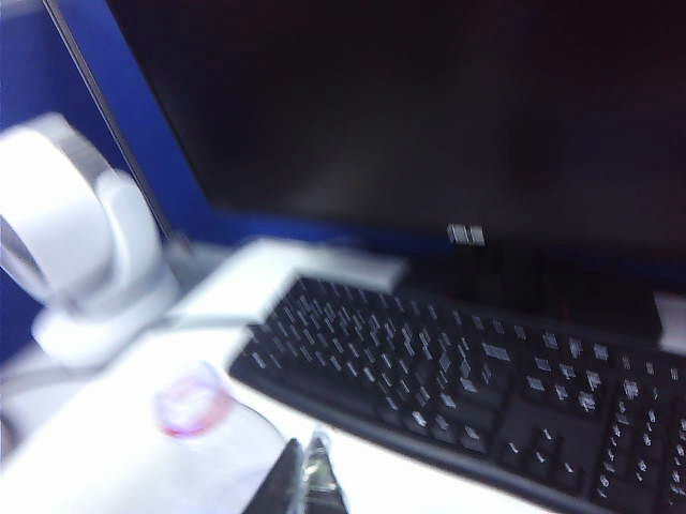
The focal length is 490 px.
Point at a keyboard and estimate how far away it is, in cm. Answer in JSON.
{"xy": [561, 417], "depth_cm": 36.9}
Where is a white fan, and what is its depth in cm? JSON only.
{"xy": [79, 238], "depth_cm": 60.5}
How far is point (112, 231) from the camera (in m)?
0.63
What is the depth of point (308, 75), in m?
0.37
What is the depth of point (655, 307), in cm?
44.9
